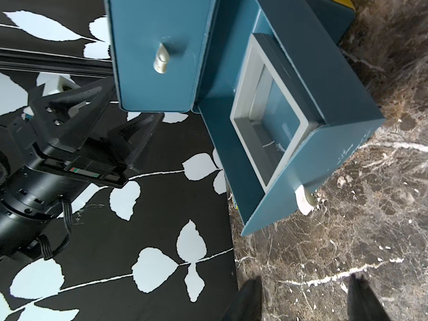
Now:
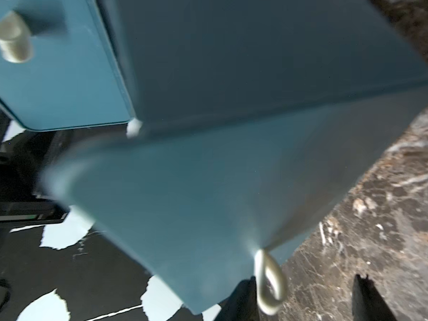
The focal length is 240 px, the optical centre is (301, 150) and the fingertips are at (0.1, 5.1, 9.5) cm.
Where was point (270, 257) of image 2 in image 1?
[309, 188]
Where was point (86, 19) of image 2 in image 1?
[196, 51]
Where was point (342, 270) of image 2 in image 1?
[325, 226]
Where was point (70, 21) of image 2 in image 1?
[187, 51]
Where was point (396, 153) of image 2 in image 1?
[366, 148]
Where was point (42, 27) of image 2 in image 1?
[172, 53]
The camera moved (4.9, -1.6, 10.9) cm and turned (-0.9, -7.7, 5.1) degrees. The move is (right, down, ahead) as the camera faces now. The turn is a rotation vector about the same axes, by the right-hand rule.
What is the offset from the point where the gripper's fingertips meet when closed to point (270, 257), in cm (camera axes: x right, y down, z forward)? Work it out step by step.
In image 1: (309, 188)
Lens distortion: small
Corrected for the turn = (309, 188) rotated by (0.9, 7.7, -5.1) degrees = (345, 182)
Disparity in x = 345 - 270 = 75 px
Pixels from centre = 345 - 301 = 44 px
Depth = (focal length * move right - pixels from centre * move ahead) / disparity = (240 * 4.9 - 44 * 10.9) / 75 = (1176 - 479.6) / 75 = 696.4 / 75 = 9.3 cm
Right of the camera ≈ -1.2 cm
Down from the camera ≈ 3.9 cm
From the fingertips = (right, down, depth) - fingertips = (-1.2, 3.9, 9.3) - (0.1, 5.1, 9.5) = (-1.3, -1.2, -0.2) cm
Between the fingers? maybe
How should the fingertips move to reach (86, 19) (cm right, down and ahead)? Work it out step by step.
In image 1: (196, 51)
Lens distortion: small
Corrected for the turn = (196, 51) rotated by (0.9, 7.7, -5.1) degrees = (224, 60)
Disparity in x = 224 - 86 = 138 px
Pixels from centre = 224 - 301 = -77 px
Depth = (focal length * move right - pixels from centre * move ahead) / disparity = (240 * 4.9 - (-77) * 10.9) / 138 = (1176 - (-839.3)) / 138 = 2015.3 / 138 = 14.6 cm
Right of the camera ≈ -13.1 cm
Down from the camera ≈ -7.5 cm
From the fingertips = (right, down, depth) - fingertips = (-13.1, -7.5, 14.6) - (0.1, 5.1, 9.5) = (-13.2, -12.6, 5.1) cm
Between the fingers? no
